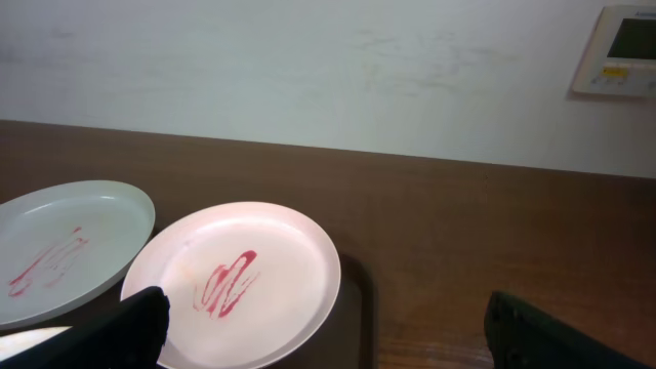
[request] gripper has to go left to reach the red-streaked plate located at <240, 262>? (yes/no)
[reply] yes
[request] fingertips to the red-streaked plate located at <240, 262>, forward component along the tool axis only (cm)?
[reply] 19.6 centimetres in the pointing direction.
